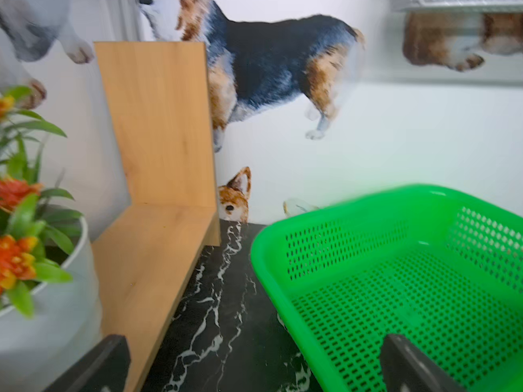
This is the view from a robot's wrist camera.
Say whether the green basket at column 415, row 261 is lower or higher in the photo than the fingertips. The green basket at column 415, row 261 is higher in the photo.
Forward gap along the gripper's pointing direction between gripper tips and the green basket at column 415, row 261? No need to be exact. It's 28 cm.
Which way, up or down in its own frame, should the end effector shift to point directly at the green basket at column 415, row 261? You'd move down.
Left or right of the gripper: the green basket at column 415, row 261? From what I can see, right.
